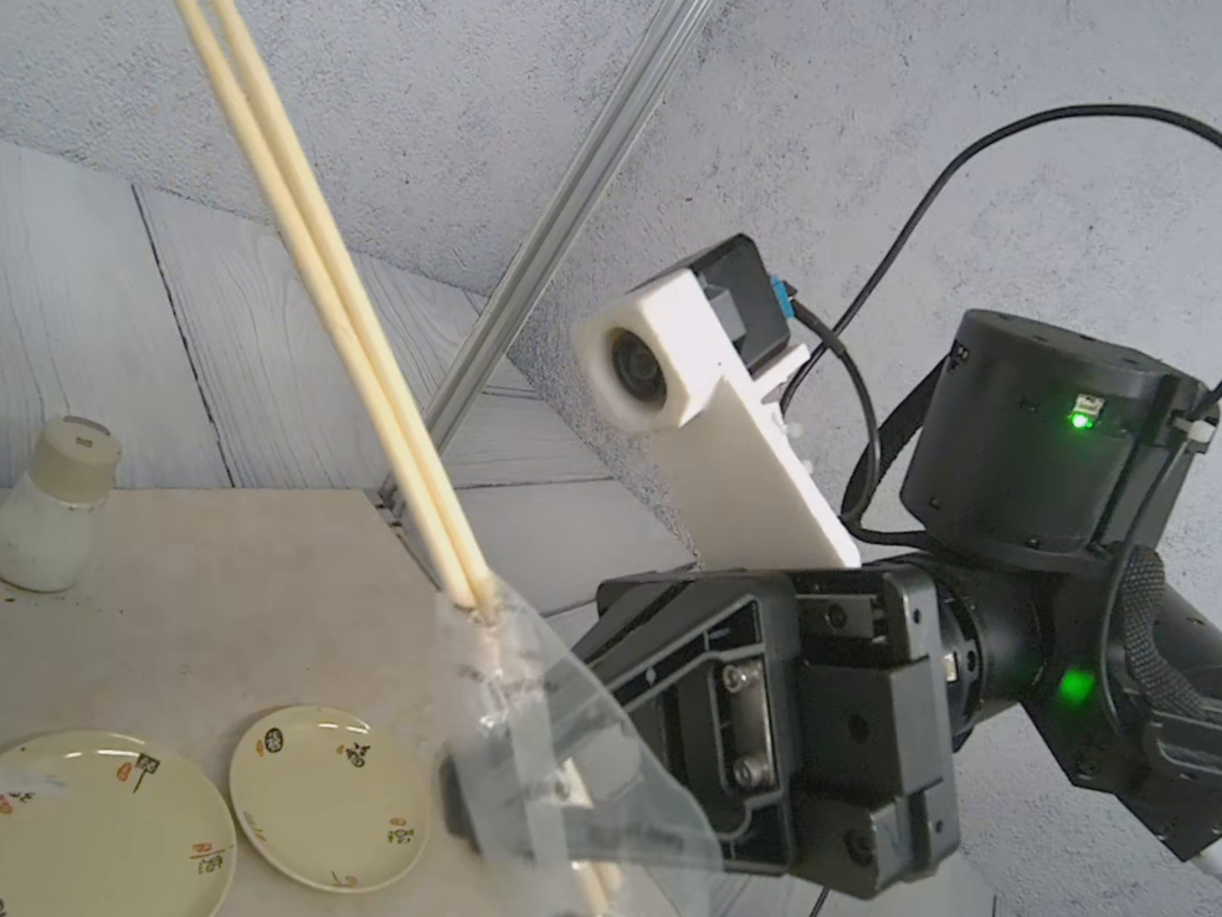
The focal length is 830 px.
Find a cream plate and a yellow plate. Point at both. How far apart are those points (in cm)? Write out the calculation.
Cream plate: at (90, 875), depth ≈ 47.4 cm
Yellow plate: at (322, 782), depth ≈ 62.1 cm
Gap across the image ≈ 8.1 cm
Depth gap = 62.1 - 47.4 = 14.7 cm
Straight-line distance = √(gap across the image² + depth gap²) = √(8.1² + 14.7²) = 16.8 cm
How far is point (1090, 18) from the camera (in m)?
0.657
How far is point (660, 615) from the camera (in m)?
0.199
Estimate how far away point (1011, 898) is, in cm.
73.7
